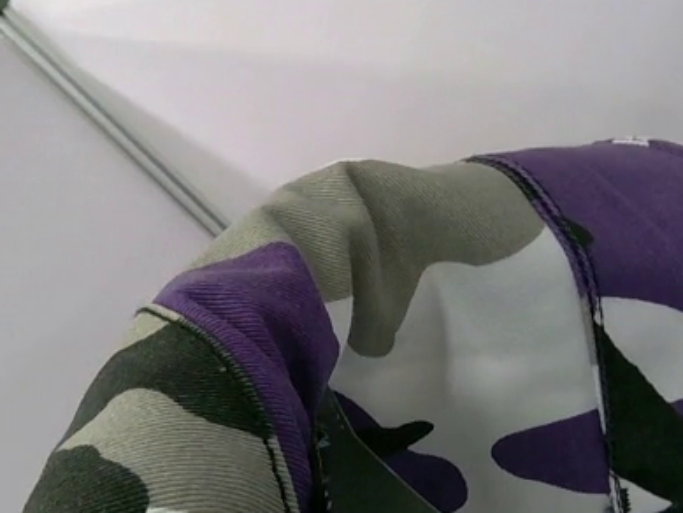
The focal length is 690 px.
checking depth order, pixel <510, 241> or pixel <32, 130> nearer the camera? pixel <510, 241>
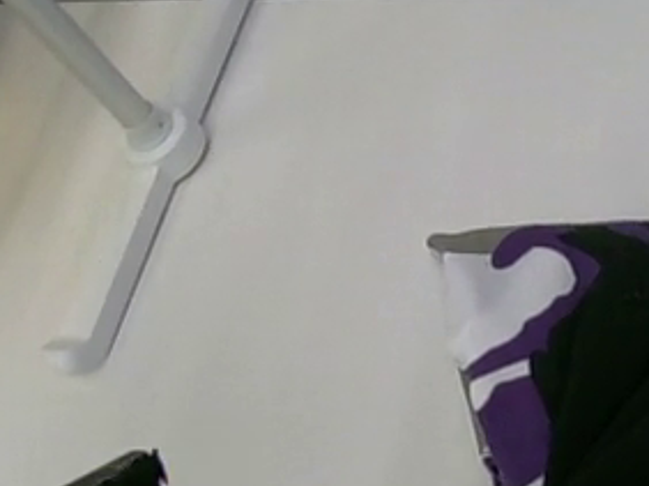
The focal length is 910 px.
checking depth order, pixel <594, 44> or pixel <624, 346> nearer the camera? pixel <624, 346>
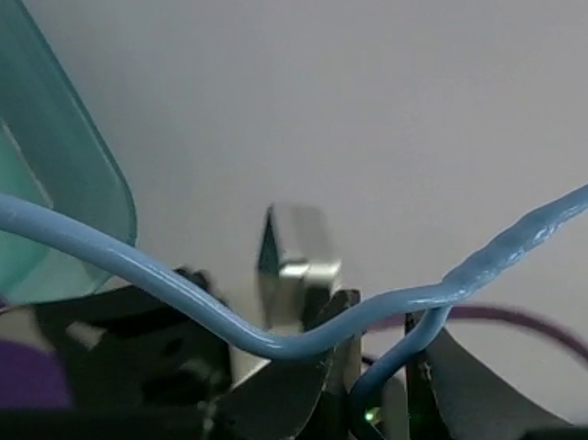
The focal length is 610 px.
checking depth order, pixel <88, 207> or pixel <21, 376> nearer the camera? pixel <21, 376>
